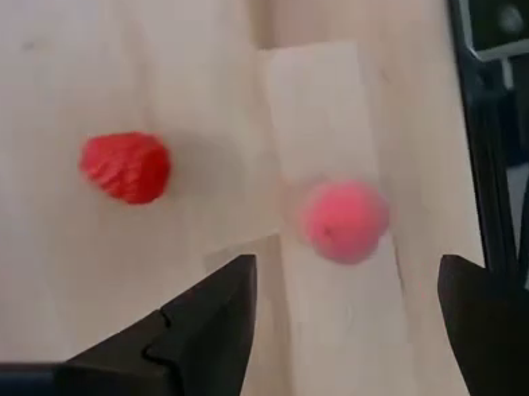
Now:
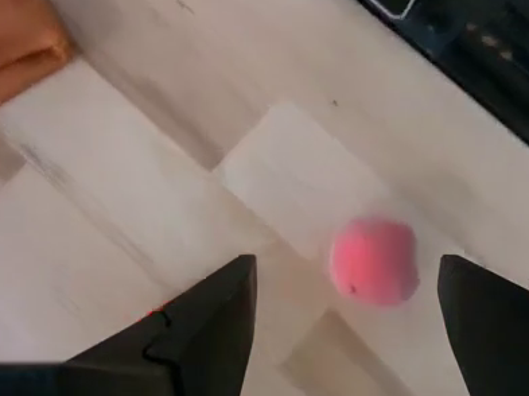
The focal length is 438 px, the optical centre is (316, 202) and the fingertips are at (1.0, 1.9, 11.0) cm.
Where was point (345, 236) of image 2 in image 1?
[341, 191]
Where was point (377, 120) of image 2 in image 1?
[403, 115]
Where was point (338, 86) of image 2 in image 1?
[395, 66]
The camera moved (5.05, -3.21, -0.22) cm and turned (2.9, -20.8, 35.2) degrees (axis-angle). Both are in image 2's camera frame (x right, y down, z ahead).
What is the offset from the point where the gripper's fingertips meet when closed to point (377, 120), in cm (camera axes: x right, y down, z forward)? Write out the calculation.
Same point in image 1: (403, 115)
Lens distortion: small
Corrected for the turn = (403, 115) rotated by (-2.9, 20.8, -35.2) degrees = (504, 39)
Disparity in x = 504 − 377 = 127 px
Pixels from centre = 504 − 316 = 188 px
Depth = (focal length × move right − pixels from centre × move ahead) ÷ disparity = (438 × 5.05 − 188 × (-0.22)) ÷ 127 = (2211.9 − (-41.36)) ÷ 127 = 2253.26 ÷ 127 = 17.7 cm
Right of the camera = (x − centre x) × depth ÷ focal length = (377 − 316) × 17.7 ÷ 438 = 2.5 cm
Down from the camera = (y − centre y) × depth ÷ focal length = (120 − 202) × 17.7 ÷ 438 = -3.3 cm
Offset = (right, down, depth) − fingertips = (2.5, -3.3, 17.7) − (1.0, 1.9, 11.0) = (1.5, -5.2, 6.7) cm
Would closing now pinch that exact spot? no
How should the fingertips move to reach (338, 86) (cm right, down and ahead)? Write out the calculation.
Same point in image 1: (395, 66)
Lens distortion: small
Corrected for the turn = (395, 66) rotated by (-2.9, 20.8, -35.2) degrees = (464, 4)
Disparity in x = 464 − 338 = 126 px
Pixels from centre = 464 − 316 = 148 px
Depth = (focal length × move right − pixels from centre × move ahead) ÷ disparity = (438 × 5.05 − 148 × (-0.22)) ÷ 126 = (2211.9 − (-32.56)) ÷ 126 = 2244.46 ÷ 126 = 17.8 cm
Right of the camera = (x − centre x) × depth ÷ focal length = (338 − 316) × 17.8 ÷ 438 = 0.9 cm
Down from the camera = (y − centre y) × depth ÷ focal length = (86 − 202) × 17.8 ÷ 438 = -4.7 cm
Offset = (right, down, depth) − fingertips = (0.9, -4.7, 17.8) − (1.0, 1.9, 11.0) = (-0.1, -6.6, 6.8) cm
Would closing now pinch that exact spot? no
